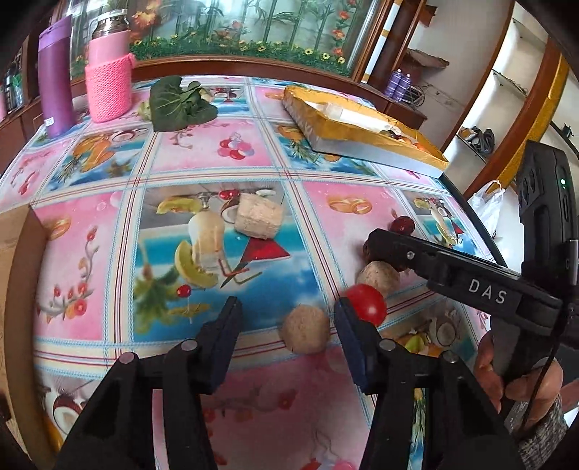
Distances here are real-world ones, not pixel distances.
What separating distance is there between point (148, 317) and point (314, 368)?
0.332ft

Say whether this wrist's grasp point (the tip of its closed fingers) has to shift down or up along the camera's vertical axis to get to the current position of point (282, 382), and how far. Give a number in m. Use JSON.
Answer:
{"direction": "down", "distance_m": 0.042}

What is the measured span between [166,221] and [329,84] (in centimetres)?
130.7

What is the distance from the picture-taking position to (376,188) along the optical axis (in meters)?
0.25

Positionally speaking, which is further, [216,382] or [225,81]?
[225,81]

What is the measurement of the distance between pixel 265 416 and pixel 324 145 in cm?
27.0

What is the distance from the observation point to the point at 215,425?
3.19 inches

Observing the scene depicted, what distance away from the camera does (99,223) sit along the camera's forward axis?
12.8cm

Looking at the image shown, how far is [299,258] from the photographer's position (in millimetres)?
158

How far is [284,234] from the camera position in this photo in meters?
0.17

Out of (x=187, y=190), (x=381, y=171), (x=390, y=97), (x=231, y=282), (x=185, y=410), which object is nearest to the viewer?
(x=185, y=410)

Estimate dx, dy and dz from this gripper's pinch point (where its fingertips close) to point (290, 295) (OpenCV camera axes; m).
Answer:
(0.001, -0.001, 0.009)

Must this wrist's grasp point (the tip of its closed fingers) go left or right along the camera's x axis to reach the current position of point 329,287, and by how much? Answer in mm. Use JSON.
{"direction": "right", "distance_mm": 28}

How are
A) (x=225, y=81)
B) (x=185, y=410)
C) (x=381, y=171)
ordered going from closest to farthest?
(x=185, y=410) → (x=381, y=171) → (x=225, y=81)

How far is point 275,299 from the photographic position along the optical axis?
5.35 inches

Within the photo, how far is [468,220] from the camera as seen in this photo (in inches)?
11.72

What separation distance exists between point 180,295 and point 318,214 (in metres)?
0.13

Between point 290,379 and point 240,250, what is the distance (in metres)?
0.09

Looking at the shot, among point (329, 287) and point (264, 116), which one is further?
point (264, 116)

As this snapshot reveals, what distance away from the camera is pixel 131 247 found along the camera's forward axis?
12.7 centimetres

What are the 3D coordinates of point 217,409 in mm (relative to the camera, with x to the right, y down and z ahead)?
(-37, 86, 87)

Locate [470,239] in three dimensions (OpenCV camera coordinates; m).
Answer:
(0.283, -0.006, 0.259)

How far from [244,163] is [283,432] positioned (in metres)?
0.22

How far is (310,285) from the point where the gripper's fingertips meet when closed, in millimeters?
24

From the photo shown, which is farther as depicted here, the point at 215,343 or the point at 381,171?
the point at 381,171

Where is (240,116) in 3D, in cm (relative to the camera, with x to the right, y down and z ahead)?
(-6.9, -18.3, 27.9)

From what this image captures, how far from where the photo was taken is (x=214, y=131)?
23.9cm
